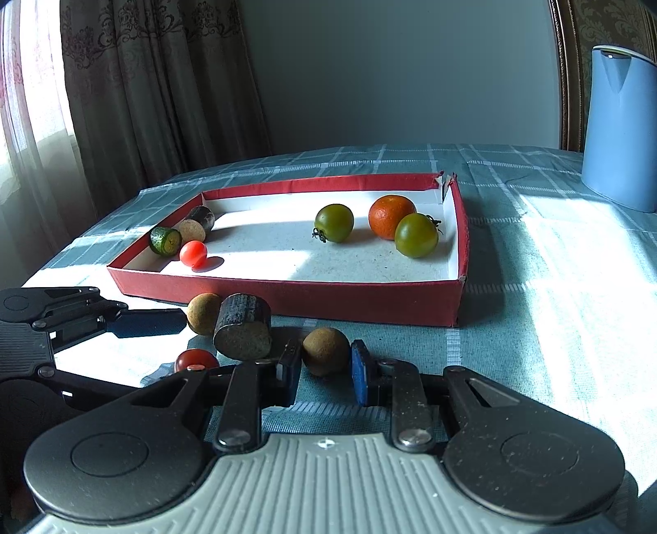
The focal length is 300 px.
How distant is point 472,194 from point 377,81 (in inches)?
35.67

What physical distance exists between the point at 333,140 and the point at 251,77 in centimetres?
50.7

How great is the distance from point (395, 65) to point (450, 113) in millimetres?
267

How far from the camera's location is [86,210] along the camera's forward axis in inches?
29.04

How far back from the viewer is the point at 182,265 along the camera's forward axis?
0.301 m

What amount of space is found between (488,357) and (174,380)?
154mm

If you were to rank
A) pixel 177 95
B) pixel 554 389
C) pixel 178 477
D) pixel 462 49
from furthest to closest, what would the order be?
1. pixel 177 95
2. pixel 462 49
3. pixel 554 389
4. pixel 178 477

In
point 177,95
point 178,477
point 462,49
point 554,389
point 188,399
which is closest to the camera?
point 178,477

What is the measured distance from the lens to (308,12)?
91.0 cm

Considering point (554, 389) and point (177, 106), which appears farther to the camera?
point (177, 106)

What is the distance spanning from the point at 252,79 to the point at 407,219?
1343 mm

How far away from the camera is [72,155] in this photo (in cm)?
64.9

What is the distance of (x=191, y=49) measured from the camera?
0.948 m

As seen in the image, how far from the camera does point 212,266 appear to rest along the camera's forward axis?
0.285 m

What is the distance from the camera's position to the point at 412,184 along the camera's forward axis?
0.318 metres

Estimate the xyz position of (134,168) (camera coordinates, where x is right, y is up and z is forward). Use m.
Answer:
(-0.652, 0.359, 0.859)

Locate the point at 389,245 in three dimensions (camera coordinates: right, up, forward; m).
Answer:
(0.057, 0.024, 0.265)

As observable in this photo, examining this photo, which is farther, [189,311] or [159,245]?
[159,245]

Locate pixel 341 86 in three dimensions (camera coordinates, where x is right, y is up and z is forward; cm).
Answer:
(6.4, 74.3, 106.2)

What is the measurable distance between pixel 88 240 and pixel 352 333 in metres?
0.550

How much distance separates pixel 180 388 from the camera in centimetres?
7.6

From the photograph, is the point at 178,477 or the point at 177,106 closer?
the point at 178,477

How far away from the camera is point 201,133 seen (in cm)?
101.4
